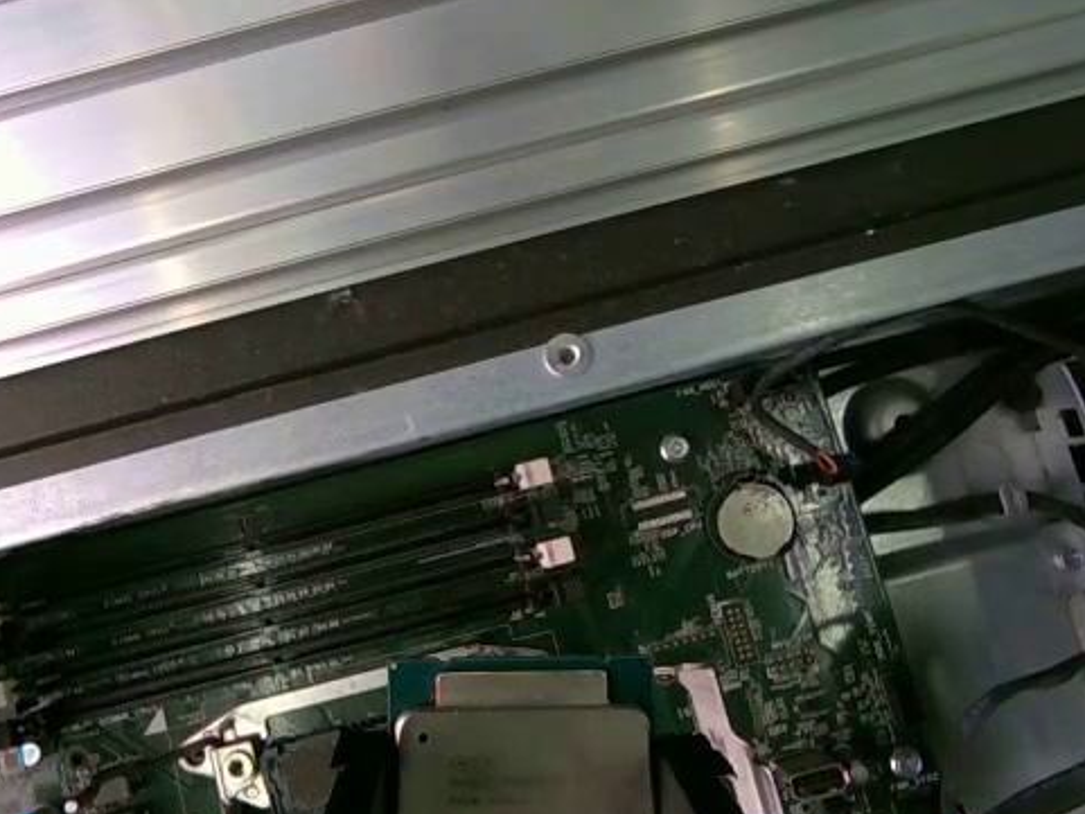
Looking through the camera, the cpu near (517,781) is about 14.8 cm away.
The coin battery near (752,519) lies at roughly 23.5 cm from the camera.
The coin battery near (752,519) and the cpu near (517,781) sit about 11.5 cm from each other.
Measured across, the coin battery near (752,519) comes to 2.2 cm.
